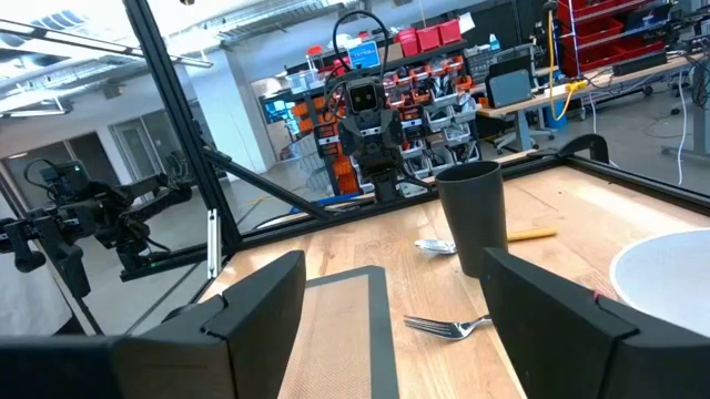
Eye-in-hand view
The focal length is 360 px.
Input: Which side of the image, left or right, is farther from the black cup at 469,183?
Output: left
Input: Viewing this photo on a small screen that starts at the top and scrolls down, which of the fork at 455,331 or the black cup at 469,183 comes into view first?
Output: the black cup
